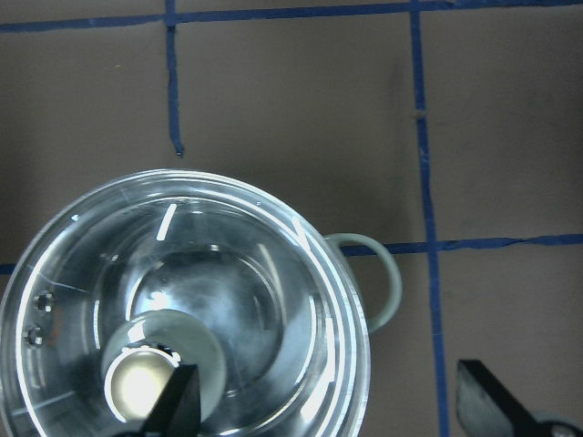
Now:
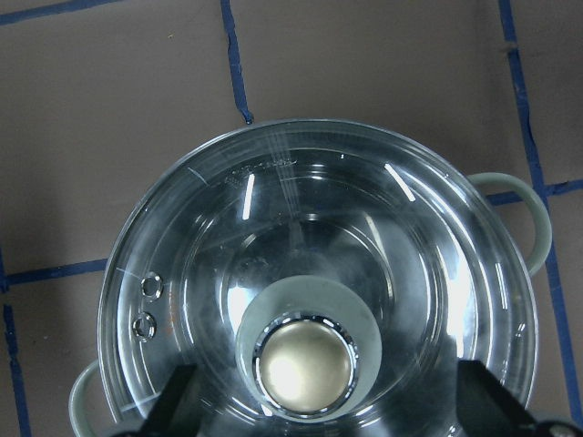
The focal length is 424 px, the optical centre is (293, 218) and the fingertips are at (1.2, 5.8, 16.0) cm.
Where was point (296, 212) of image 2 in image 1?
[206, 242]
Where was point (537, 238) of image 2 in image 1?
[387, 295]
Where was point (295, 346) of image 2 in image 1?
[140, 369]
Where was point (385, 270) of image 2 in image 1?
[276, 304]
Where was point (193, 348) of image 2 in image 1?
[95, 352]
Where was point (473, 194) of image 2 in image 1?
[329, 254]
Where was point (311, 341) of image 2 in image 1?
[153, 367]
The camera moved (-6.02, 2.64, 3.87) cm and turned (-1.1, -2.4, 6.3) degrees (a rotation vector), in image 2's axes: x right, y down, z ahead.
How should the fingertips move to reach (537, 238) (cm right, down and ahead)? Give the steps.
Same point in image 1: (387, 295)
Lens distortion: small
Corrected for the turn = (387, 295) rotated by (1.1, 2.4, -6.3) degrees = (413, 276)
Parallax in x = 413 - 537 = -124 px
Pixels from centre = 413 - 293 = 120 px
Depth = (focal length * move right - pixels from centre * move ahead) / parallax = (424 * (-6.02) - 120 * 3.87) / (-124) = (-2552.48 - 464.4) / (-124) = -3016.88 / (-124) = 24.3 cm
Right of the camera = (x - centre x) * depth / focal length = (537 - 293) * 24.3 / 424 = 14.0 cm
Down from the camera = (y - centre y) * depth / focal length = (238 - 218) * 24.3 / 424 = 1.1 cm
Offset = (right, down, depth) - fingertips = (14.0, 1.1, 24.3) - (1.2, 5.8, 16.0) = (12.8, -4.7, 8.3) cm
Between the fingers? no
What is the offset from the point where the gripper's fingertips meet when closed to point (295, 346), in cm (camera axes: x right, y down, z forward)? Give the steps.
Same point in image 1: (140, 369)
Lens distortion: small
Corrected for the turn = (140, 369) rotated by (1.1, 2.4, -6.3) degrees = (177, 373)
Parallax in x = 177 - 295 = -118 px
Pixels from centre = 177 - 293 = -116 px
Depth = (focal length * move right - pixels from centre * move ahead) / parallax = (424 * (-6.02) - (-116) * 3.87) / (-118) = (-2552.48 - (-448.92)) / (-118) = -2103.56 / (-118) = 17.8 cm
Right of the camera = (x - centre x) * depth / focal length = (295 - 293) * 17.8 / 424 = 0.1 cm
Down from the camera = (y - centre y) * depth / focal length = (346 - 218) * 17.8 / 424 = 5.4 cm
Offset = (right, down, depth) - fingertips = (0.1, 5.4, 17.8) - (1.2, 5.8, 16.0) = (-1.1, -0.4, 1.8) cm
Between the fingers? no
